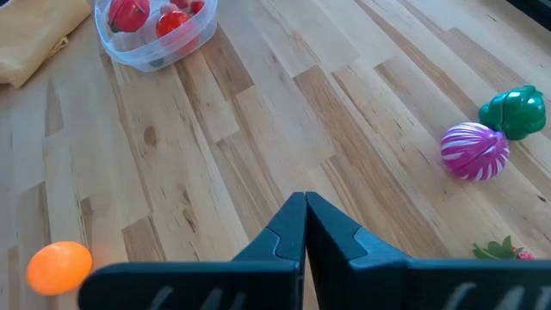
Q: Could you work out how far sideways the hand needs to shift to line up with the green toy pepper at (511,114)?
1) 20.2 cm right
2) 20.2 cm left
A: 1
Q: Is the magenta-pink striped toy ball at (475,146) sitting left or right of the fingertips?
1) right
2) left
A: 1
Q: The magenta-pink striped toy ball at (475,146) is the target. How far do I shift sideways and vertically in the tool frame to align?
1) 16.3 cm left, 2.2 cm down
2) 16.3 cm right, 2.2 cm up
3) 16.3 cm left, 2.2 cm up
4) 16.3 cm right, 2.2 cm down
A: 4
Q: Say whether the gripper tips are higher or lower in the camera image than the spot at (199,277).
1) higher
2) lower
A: 1
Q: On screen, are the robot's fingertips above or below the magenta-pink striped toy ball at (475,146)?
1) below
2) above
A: 1
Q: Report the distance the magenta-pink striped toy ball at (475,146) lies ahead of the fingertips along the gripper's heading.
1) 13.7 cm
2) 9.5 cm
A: 1
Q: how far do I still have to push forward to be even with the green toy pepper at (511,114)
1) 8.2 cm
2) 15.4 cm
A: 2
